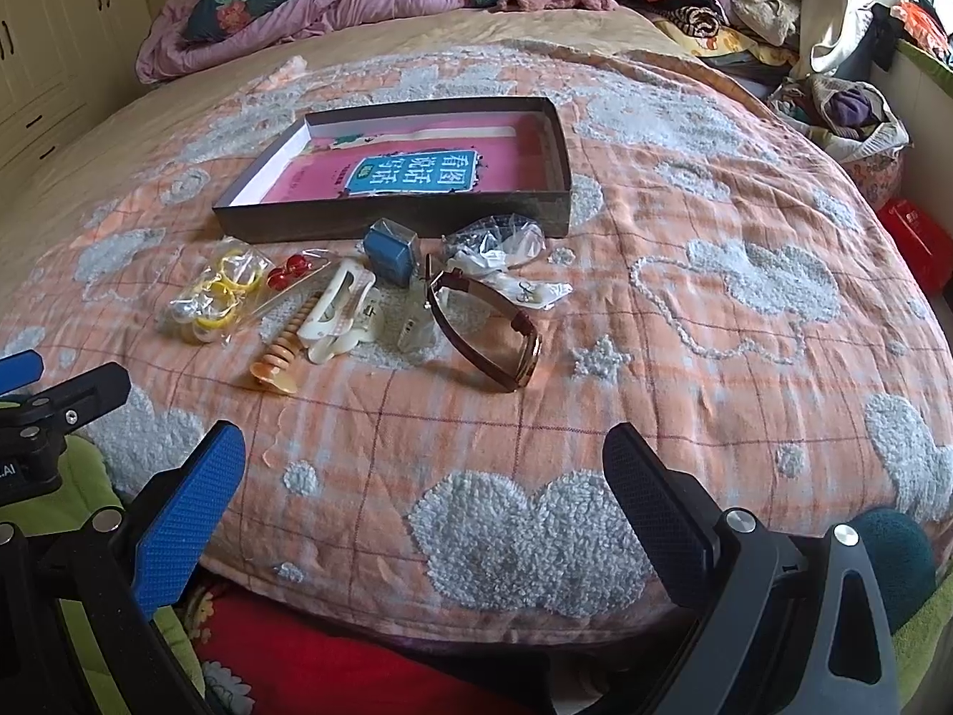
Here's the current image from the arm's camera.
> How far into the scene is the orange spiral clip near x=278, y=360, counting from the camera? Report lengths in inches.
10.5 in
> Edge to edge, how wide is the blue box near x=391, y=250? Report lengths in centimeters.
3.6 cm
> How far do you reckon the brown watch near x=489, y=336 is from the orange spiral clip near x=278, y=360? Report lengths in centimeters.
13.4 cm
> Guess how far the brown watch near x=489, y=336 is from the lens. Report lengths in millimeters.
275 mm
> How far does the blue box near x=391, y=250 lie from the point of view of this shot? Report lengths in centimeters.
29.1 cm
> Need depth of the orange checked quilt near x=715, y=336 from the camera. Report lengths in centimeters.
23.6 cm
